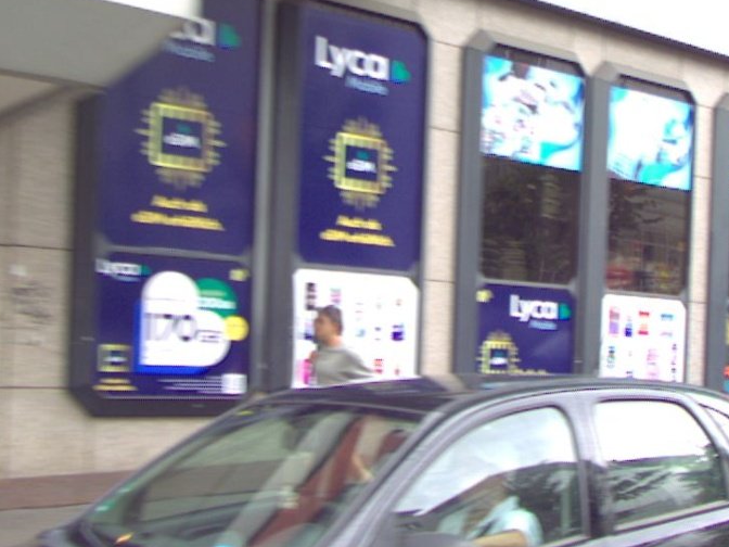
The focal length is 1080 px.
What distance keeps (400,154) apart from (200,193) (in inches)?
86.8

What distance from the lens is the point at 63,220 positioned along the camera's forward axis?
349 inches

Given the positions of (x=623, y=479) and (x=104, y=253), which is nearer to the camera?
(x=623, y=479)

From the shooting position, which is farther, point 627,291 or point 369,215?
point 627,291

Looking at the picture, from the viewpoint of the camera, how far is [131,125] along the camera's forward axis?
910 centimetres

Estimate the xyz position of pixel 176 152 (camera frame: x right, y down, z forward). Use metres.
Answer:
(-1.62, -0.99, 9.33)

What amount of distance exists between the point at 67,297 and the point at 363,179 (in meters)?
3.04

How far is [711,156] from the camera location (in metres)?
13.5

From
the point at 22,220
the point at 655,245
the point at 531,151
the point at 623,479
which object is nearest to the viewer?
the point at 623,479

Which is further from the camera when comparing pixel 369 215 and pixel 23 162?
pixel 369 215

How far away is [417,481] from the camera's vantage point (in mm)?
4415

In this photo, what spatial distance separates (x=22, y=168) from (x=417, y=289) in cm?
393

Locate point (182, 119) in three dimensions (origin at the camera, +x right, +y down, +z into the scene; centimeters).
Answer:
(-156, -126, 937)

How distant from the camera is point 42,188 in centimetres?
880

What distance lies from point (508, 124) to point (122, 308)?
4617 millimetres

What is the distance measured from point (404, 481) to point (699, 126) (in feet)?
33.3

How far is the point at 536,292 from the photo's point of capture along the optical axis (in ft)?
38.1

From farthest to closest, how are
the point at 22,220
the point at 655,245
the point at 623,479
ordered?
the point at 655,245 → the point at 22,220 → the point at 623,479

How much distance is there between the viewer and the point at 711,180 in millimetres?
13462

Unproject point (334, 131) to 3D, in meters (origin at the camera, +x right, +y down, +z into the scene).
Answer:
(-0.28, -1.27, 10.22)

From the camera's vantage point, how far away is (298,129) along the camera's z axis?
9950 mm

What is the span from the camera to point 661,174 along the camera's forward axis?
1275cm

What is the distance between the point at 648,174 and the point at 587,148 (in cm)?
105
